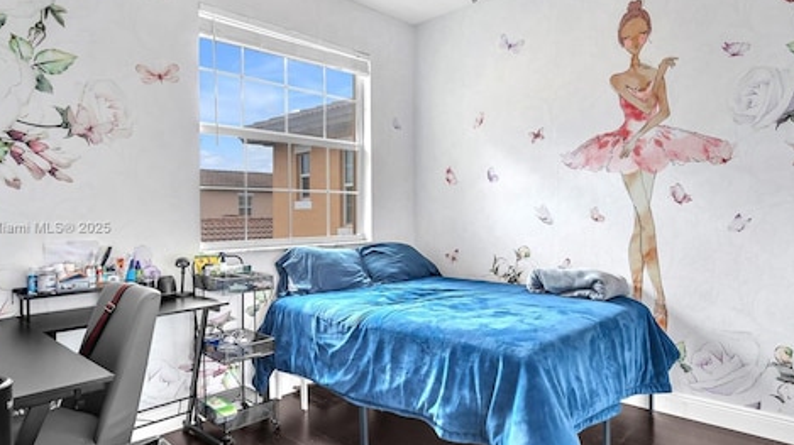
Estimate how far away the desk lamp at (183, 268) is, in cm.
295.1
